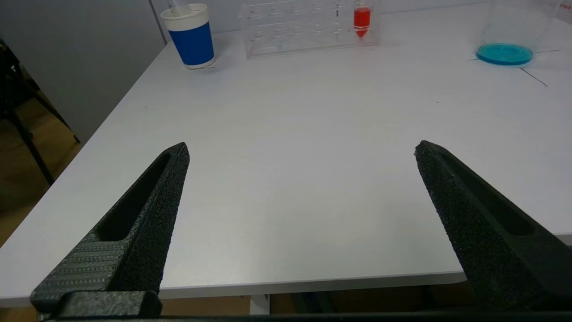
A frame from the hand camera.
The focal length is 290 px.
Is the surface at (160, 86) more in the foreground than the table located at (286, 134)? No.
